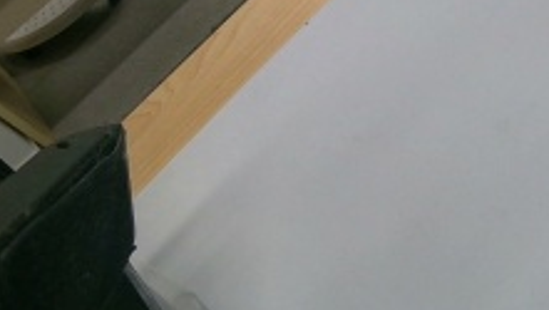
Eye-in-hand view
how much farther is point column 199, row 70 compared to point column 254, row 266
Answer in centimetres. Round it.
Answer:
The difference in camera distance, point column 199, row 70 minus point column 254, row 266, is 14 cm.
How far into the scene is point column 319, row 207, counting from the camera? Answer in centimetres. Round it.
Answer:
Along the camera's viewing axis, point column 319, row 207 is 28 cm out.
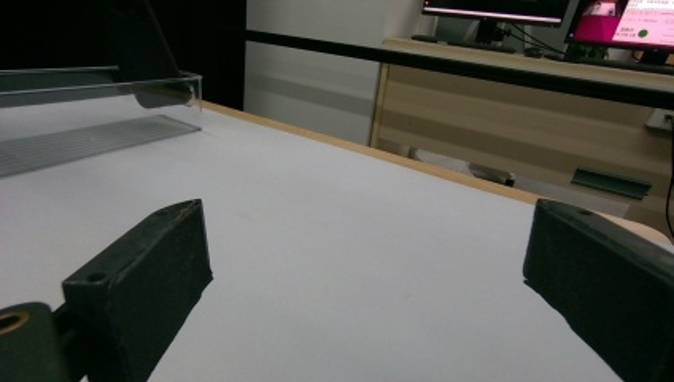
how much farther is point column 406, row 137 compared to point column 476, row 83
Answer in centimetres. Round it.
Answer:
The difference in camera distance, point column 406, row 137 minus point column 476, row 83, is 23 cm.
How far into the scene is point column 105, row 144, counting from the camera? Answer in centimetres. Round it.
Answer:
Along the camera's viewing axis, point column 105, row 144 is 38 cm out.
